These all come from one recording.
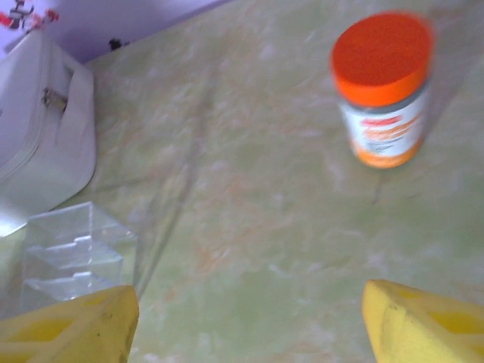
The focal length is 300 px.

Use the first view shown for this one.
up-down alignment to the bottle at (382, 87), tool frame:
53 millimetres up
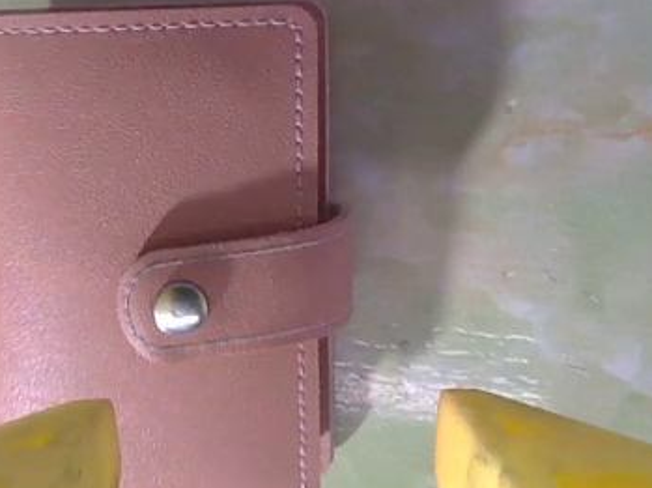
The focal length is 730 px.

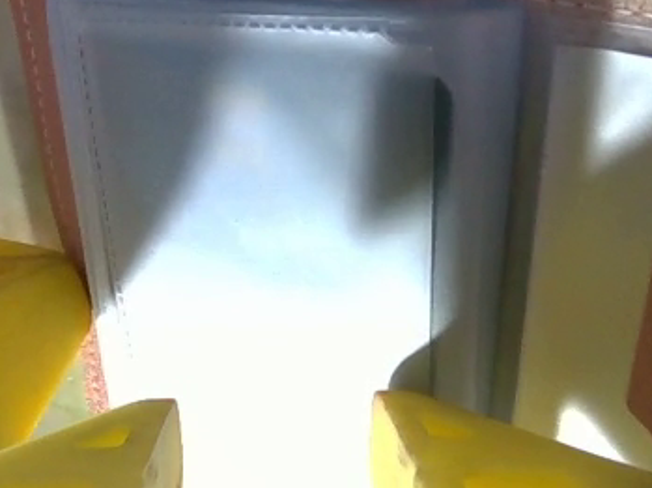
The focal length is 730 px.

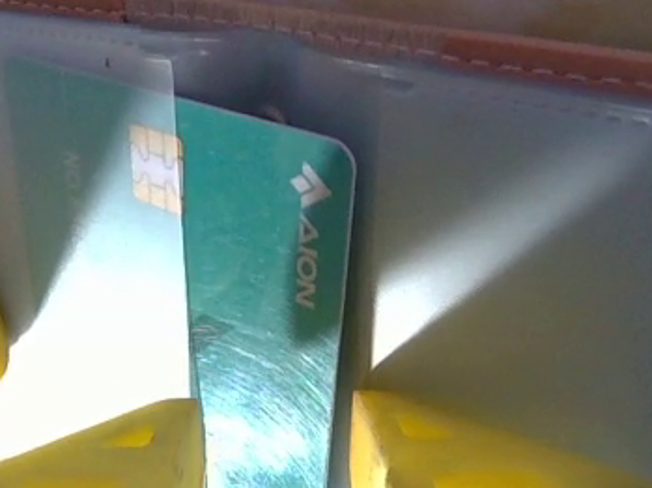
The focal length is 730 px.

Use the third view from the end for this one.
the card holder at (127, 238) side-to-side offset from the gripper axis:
26 millimetres left
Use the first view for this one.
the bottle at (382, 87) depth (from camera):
152 millimetres
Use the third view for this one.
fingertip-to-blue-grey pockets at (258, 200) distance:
29 millimetres
